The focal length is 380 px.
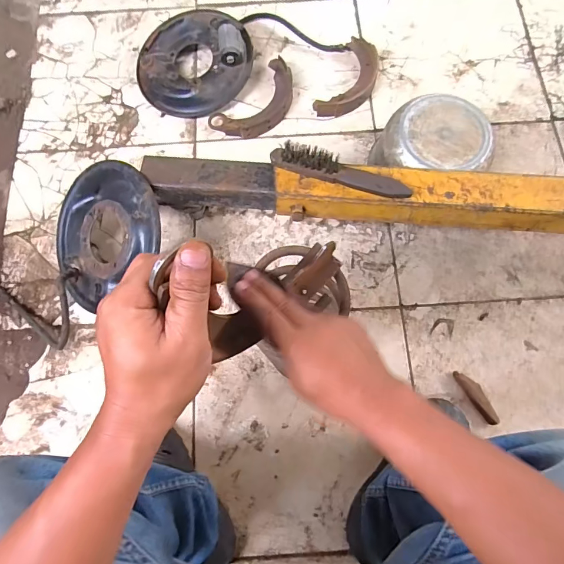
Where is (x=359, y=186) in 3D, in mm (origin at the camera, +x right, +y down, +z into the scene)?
(126, -155, 622)

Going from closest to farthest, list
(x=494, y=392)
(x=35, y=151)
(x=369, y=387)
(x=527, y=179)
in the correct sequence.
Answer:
1. (x=369, y=387)
2. (x=527, y=179)
3. (x=494, y=392)
4. (x=35, y=151)

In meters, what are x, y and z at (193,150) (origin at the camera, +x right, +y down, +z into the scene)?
(-0.194, -0.291, 0.847)

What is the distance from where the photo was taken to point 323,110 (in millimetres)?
843

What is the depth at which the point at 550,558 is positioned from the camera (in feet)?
0.762

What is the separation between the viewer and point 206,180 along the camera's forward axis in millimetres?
644

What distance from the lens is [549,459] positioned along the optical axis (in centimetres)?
32.2

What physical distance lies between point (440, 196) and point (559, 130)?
0.453 m

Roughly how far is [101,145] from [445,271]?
78.9 cm

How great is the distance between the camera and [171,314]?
0.218 metres

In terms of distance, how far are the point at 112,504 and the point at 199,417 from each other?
1.598 ft

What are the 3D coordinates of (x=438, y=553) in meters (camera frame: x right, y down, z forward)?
(0.130, 0.225, 0.319)

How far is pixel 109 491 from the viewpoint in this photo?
21.4 cm

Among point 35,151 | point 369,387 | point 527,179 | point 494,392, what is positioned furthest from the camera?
point 35,151

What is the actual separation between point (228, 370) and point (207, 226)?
0.967 ft

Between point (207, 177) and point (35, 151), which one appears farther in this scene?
point (35, 151)

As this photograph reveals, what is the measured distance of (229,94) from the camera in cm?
85.5

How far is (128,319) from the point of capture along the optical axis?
0.211 meters

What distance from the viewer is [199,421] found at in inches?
26.86

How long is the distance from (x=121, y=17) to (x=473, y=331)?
108.6cm

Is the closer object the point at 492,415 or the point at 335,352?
the point at 335,352

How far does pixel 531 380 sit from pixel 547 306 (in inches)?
5.79

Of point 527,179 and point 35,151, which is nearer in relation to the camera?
point 527,179
